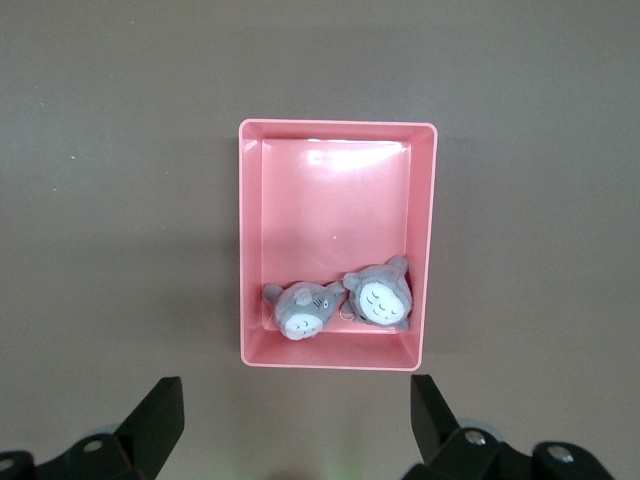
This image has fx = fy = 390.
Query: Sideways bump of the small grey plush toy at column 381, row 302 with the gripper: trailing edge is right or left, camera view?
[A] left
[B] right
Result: A
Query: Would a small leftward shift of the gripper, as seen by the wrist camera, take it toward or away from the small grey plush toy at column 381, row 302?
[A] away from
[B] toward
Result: A
